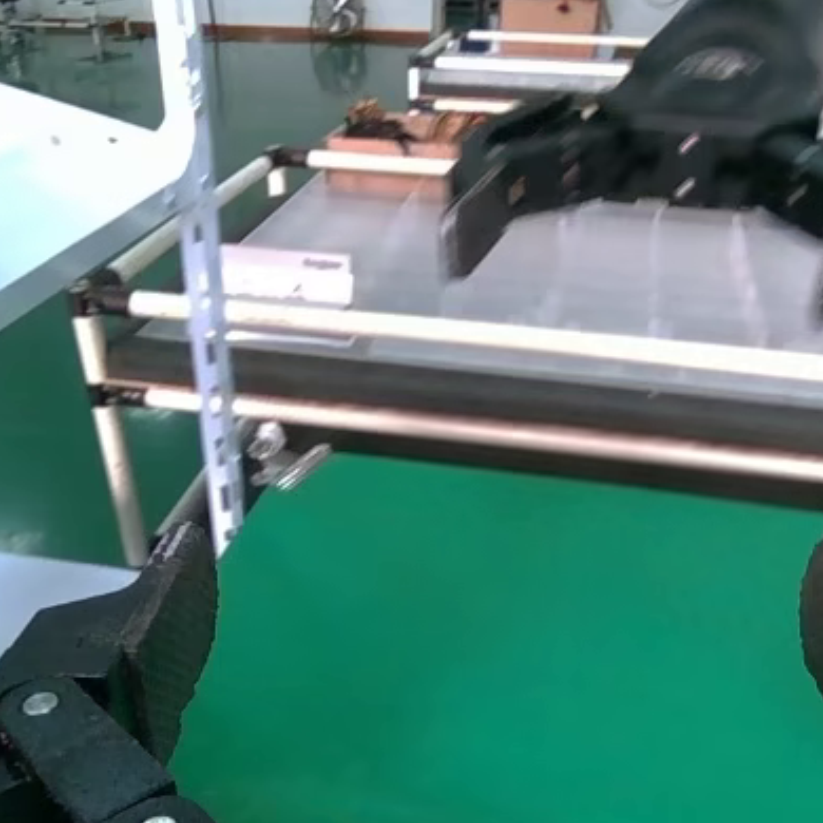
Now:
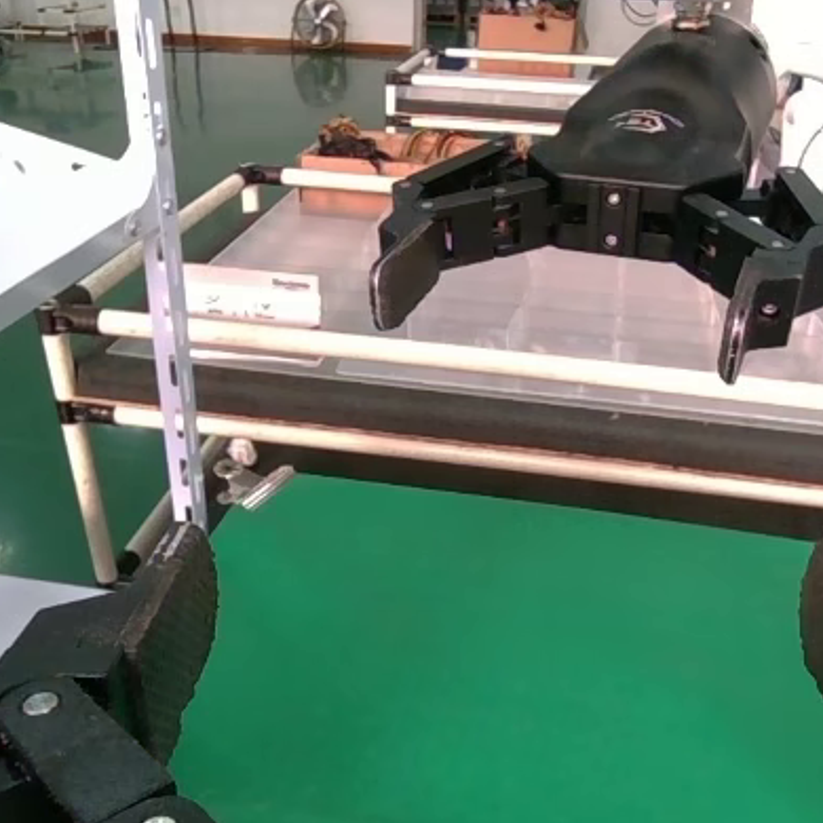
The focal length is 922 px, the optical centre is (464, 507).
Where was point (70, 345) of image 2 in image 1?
[101, 326]
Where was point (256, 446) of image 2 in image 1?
[285, 429]
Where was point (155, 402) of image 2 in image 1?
[188, 382]
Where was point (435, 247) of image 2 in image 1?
[500, 199]
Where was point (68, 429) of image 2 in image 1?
[99, 412]
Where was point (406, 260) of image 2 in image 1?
[475, 208]
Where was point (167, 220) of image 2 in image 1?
[204, 194]
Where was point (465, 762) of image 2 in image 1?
[509, 741]
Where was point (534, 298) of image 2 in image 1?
[566, 277]
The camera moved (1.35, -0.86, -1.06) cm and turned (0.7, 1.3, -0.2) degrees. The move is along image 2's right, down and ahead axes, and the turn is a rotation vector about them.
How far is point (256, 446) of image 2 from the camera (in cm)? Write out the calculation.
Match in image 1: (285, 429)
Lens distortion: small
Corrected for the turn = (285, 429) rotated by (-0.7, -1.3, 0.2) degrees = (264, 439)
Parallax in x = 264 - 256 = 8 px, too small to triangulate
Depth ≈ 111.5 cm
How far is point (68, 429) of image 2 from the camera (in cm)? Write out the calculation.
Match in image 1: (99, 412)
Lens distortion: small
Corrected for the turn = (99, 412) rotated by (-0.7, -1.3, 0.2) degrees = (75, 421)
Parallax in y = 421 - 429 = -8 px, too small to triangulate
Depth ≈ 110.9 cm
